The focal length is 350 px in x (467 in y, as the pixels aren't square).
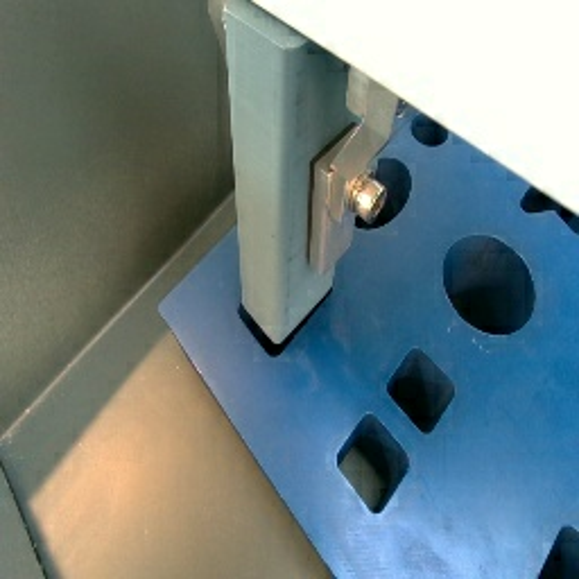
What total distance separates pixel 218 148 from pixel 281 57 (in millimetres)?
170

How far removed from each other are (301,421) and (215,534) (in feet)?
0.239

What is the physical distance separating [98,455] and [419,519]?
166 mm

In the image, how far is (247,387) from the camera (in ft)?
0.500

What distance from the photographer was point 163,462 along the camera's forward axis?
191 millimetres

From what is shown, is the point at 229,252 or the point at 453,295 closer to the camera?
the point at 229,252

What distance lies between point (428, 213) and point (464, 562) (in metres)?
0.119

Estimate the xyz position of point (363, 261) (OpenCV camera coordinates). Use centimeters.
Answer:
(4.0, -1.1, 17.5)

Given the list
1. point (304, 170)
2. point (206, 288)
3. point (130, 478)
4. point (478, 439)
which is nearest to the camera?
point (304, 170)

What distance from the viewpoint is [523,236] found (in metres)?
0.175

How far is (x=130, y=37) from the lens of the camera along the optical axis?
187mm

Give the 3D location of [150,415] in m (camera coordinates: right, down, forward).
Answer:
(-0.076, 0.054, 0.202)

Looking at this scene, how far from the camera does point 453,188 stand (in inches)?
7.45

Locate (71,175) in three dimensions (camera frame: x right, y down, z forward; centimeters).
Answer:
(-11.3, -4.6, 18.7)

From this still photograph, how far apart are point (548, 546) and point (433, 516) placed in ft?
0.129

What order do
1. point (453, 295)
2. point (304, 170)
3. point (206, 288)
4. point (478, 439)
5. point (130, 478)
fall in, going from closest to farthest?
1. point (304, 170)
2. point (478, 439)
3. point (206, 288)
4. point (130, 478)
5. point (453, 295)

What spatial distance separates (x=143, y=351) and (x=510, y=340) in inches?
7.76

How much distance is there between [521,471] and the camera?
5.29 inches

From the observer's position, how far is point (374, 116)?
95mm

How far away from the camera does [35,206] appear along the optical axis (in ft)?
0.590

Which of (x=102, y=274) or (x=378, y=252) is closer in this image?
(x=378, y=252)

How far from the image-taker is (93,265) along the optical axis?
0.687 feet
